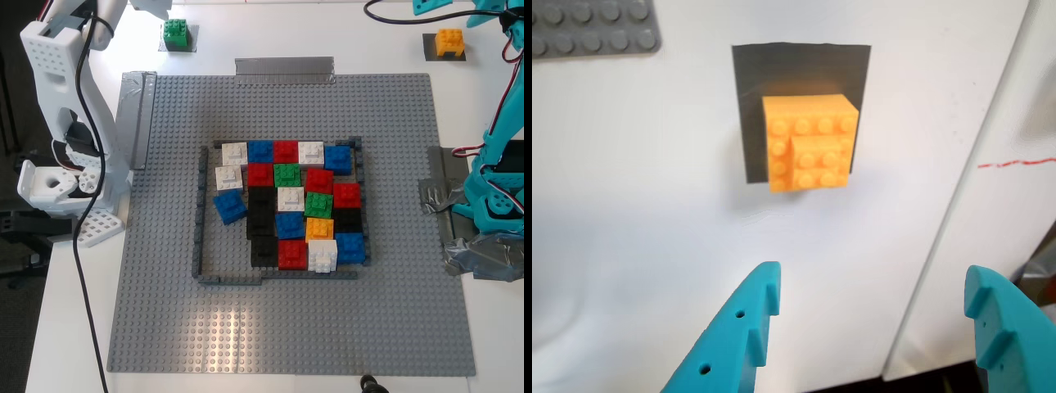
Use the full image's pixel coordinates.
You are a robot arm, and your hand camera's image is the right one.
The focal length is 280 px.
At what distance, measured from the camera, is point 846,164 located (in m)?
0.108
